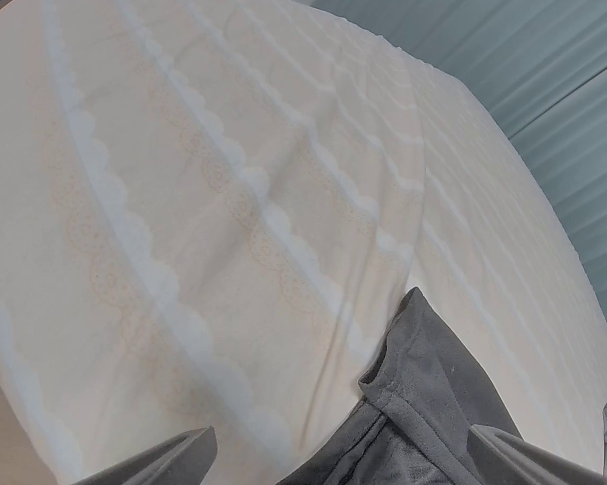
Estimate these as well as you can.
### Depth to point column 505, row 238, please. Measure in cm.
35 centimeters

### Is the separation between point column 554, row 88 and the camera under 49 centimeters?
No

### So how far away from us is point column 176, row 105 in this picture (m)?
0.18 meters

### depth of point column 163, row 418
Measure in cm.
9 centimeters

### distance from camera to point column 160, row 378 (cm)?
10 centimeters

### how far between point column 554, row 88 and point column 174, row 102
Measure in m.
1.61 meters

